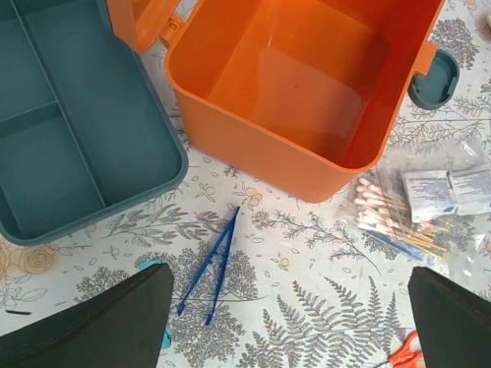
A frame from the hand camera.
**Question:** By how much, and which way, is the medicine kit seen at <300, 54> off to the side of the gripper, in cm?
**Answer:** From here, 0.4 cm right.

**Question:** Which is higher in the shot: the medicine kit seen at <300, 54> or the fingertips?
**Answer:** In the shot, the medicine kit seen at <300, 54> appears higher than the fingertips.

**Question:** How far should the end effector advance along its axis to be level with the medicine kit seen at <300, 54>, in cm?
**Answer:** Estimated 32.1 cm.

